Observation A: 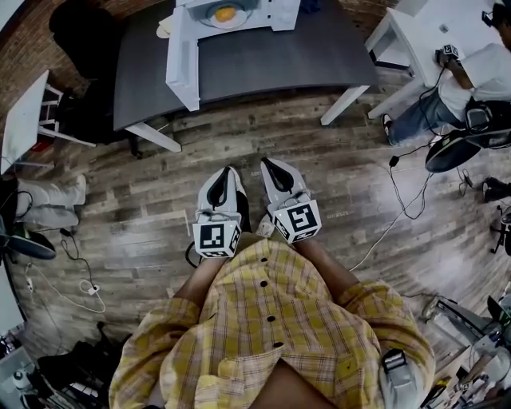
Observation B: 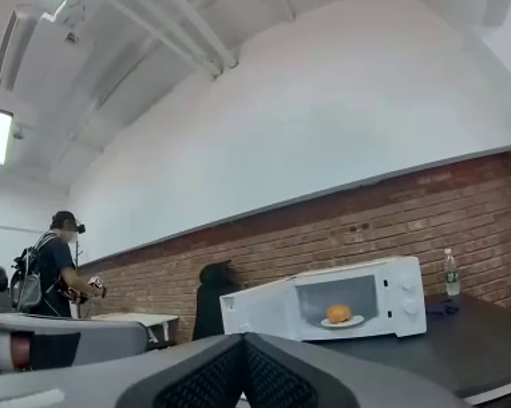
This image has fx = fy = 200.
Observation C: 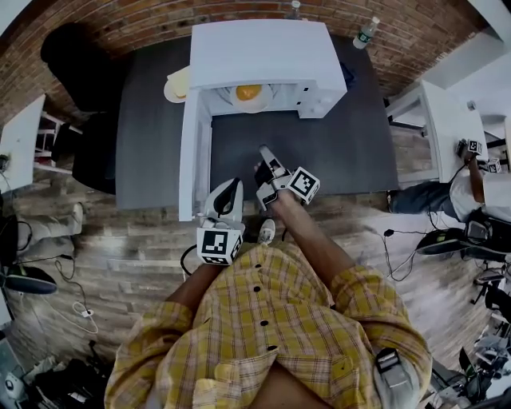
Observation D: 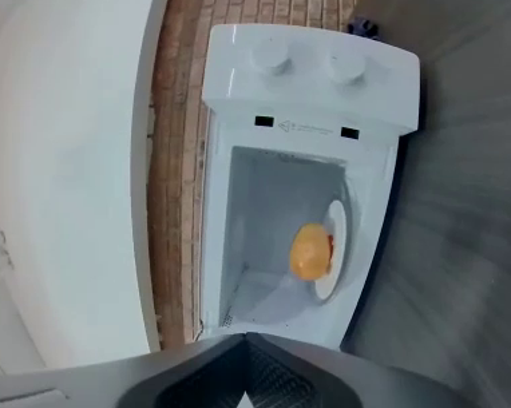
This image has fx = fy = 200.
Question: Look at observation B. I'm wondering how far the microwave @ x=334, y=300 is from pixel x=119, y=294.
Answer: 235 cm

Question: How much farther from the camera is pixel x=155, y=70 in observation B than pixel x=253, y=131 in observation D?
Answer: 160 cm

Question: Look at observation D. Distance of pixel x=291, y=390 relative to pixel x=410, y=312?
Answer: 19 cm

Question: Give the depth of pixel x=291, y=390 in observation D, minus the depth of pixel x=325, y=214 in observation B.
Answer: -111 cm

